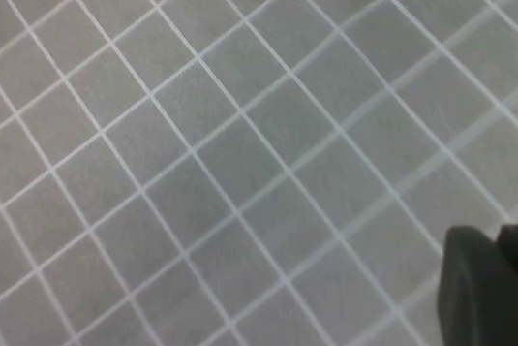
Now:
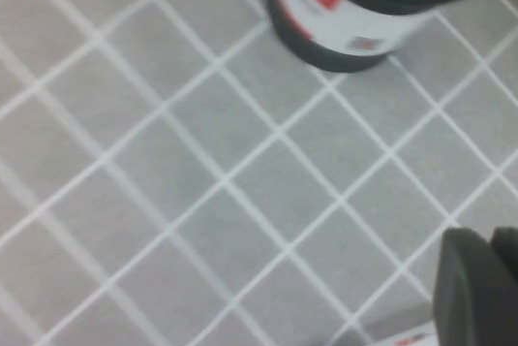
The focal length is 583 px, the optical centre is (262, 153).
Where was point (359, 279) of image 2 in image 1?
[513, 67]
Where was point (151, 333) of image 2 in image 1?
[320, 103]
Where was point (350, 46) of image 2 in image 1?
out of view
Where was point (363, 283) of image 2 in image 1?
[517, 71]
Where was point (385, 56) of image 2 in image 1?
out of view
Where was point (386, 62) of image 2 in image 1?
out of view
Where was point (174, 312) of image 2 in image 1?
[339, 88]
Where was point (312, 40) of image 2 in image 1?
out of view
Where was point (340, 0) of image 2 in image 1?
out of view
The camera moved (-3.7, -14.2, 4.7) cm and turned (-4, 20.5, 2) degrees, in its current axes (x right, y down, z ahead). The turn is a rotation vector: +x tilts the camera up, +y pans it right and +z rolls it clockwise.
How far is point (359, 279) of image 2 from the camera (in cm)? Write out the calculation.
Same point in image 1: (513, 67)
Lens distortion: small
Corrected for the turn = (513, 67) rotated by (4, -20.5, -2) degrees = (288, 29)
Parallax in y = 29 - 279 = -250 px
Pixels from centre = 29 - 153 = -124 px
Depth = (focal length * move down - pixels from centre * move ahead) / parallax = (583 * (-14.2) - (-124) * 4.7) / (-250) = (-8278.6 - (-582.8)) / (-250) = -7695.8 / (-250) = 30.8 cm
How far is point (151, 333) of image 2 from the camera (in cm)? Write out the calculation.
Same point in image 1: (320, 103)
Lens distortion: small
Corrected for the turn = (320, 103) rotated by (4, -20.5, -2) degrees = (105, 61)
Parallax in y = 61 - 333 = -272 px
Pixels from centre = 61 - 153 = -92 px
Depth = (focal length * move down - pixels from centre * move ahead) / parallax = (583 * (-14.2) - (-92) * 4.7) / (-272) = (-8278.6 - (-432.4)) / (-272) = -7846.2 / (-272) = 28.8 cm
